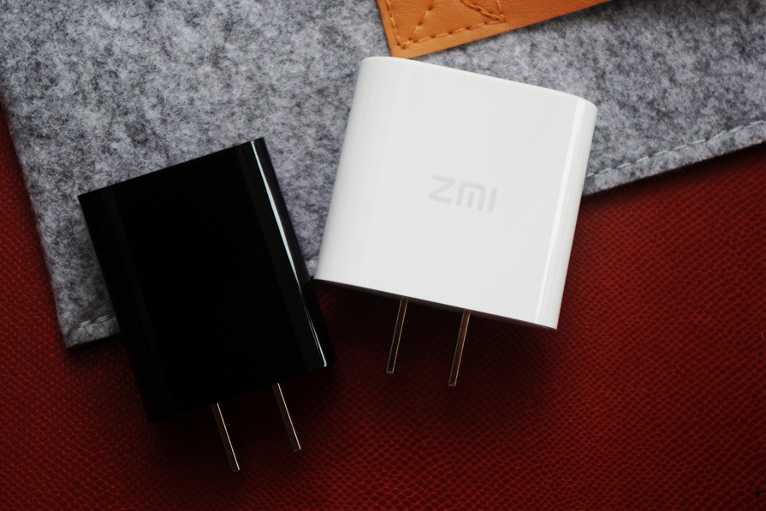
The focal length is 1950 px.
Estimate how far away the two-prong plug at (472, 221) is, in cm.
39.0
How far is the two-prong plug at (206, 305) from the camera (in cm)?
38.9
